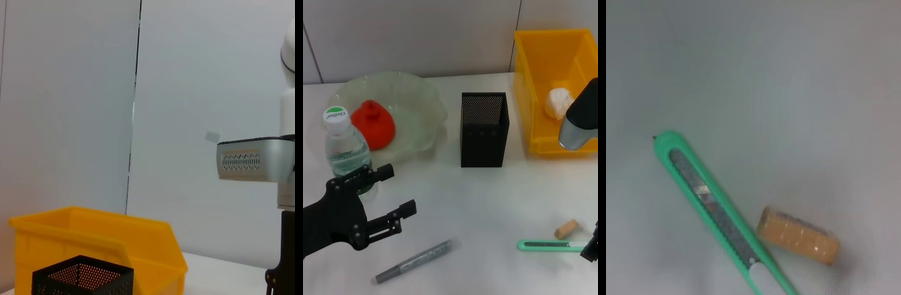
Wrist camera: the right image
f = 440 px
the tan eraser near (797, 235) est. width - 1.5 centimetres
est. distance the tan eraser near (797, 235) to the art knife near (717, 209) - 3.8 centimetres
